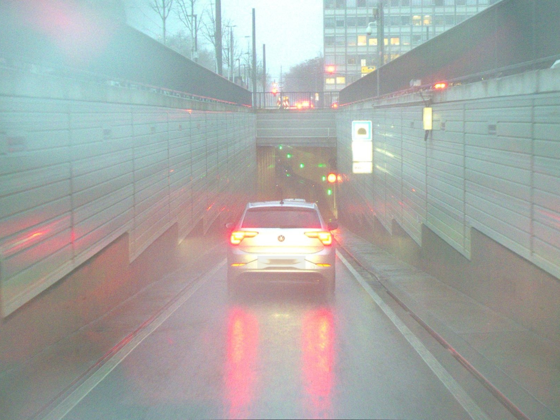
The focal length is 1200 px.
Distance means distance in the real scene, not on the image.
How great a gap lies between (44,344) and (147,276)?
709cm

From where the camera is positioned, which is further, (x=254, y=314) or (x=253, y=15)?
(x=253, y=15)

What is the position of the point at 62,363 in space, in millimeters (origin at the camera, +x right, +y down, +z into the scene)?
(-1826, 1280, 10087)

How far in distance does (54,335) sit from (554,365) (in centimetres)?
448

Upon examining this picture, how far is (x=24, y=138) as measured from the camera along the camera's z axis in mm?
9909

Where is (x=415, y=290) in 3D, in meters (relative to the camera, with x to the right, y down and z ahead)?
(4.18, 2.47, 37.05)

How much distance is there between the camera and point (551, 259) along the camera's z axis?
1205 centimetres

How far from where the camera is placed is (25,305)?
396 inches

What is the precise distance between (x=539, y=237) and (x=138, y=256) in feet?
21.1

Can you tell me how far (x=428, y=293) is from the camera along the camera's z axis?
121ft

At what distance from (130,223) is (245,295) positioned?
2380mm

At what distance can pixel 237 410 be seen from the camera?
17.6 m

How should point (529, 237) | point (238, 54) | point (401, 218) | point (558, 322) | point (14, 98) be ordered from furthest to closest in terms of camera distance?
point (238, 54), point (401, 218), point (529, 237), point (558, 322), point (14, 98)

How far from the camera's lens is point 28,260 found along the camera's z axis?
33.3 feet

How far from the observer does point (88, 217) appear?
13.0 metres

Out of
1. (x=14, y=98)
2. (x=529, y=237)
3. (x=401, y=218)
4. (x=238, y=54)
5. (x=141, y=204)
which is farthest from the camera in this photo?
(x=238, y=54)

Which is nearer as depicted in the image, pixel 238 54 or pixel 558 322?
pixel 558 322

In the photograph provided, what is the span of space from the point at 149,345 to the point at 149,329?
1.64m

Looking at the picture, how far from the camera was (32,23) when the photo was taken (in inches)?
453

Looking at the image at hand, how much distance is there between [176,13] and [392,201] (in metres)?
8.83

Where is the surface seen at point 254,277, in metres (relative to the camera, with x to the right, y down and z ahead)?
(-0.38, 0.99, 17.75)

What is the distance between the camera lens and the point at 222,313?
17.7 metres

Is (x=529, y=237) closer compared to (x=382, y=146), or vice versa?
(x=529, y=237)
